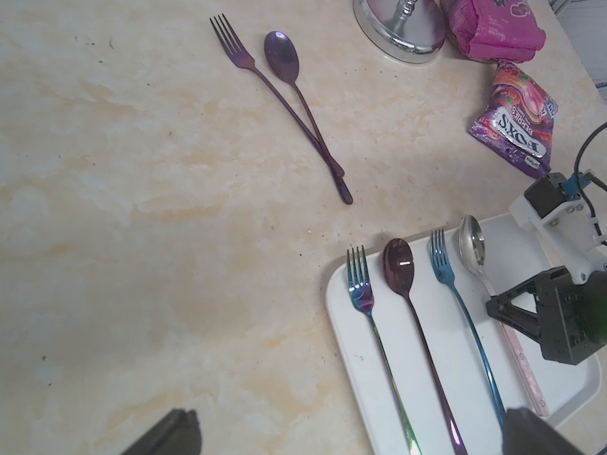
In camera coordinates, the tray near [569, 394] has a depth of 0.33 metres.
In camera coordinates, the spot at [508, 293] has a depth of 0.31 metres.
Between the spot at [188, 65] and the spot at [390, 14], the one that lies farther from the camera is the spot at [390, 14].
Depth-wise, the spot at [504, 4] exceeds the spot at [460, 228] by 0.09 metres.
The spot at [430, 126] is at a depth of 0.42 metres.
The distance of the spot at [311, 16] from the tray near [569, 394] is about 0.52 metres.
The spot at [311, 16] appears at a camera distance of 0.42 metres.
